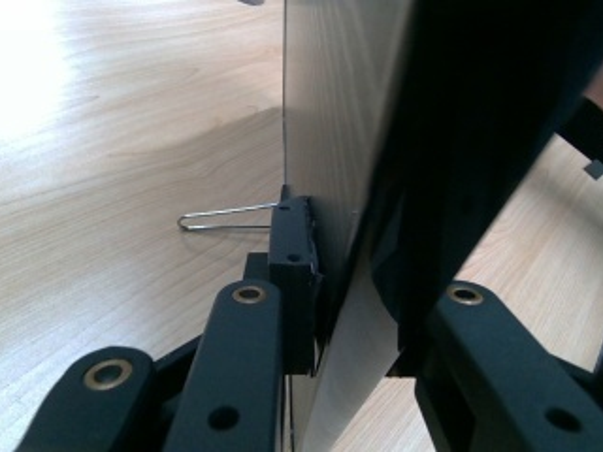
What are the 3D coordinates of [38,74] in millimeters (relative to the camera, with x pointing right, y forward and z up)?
(-200, 303, 115)

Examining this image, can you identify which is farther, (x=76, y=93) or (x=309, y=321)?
(x=76, y=93)

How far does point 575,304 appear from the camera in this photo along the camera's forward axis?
37.2 cm

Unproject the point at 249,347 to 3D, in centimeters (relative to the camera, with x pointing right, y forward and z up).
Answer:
(-0.8, 6.3, -1.9)

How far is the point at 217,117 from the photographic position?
1.133ft

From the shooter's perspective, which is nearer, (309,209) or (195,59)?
(309,209)

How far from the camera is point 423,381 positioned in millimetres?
77

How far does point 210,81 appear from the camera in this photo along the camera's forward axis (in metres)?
0.368

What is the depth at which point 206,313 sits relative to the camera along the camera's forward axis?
244 millimetres

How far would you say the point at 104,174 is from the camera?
0.274m

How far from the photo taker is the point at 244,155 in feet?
1.086

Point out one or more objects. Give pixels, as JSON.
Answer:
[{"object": "board", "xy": [334, 113]}, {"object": "wire stand", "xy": [221, 219]}]

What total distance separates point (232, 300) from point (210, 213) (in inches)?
8.66

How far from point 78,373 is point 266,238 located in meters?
0.234

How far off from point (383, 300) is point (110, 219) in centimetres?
23.6

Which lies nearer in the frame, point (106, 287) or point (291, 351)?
point (291, 351)

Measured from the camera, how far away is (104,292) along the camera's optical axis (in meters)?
0.230
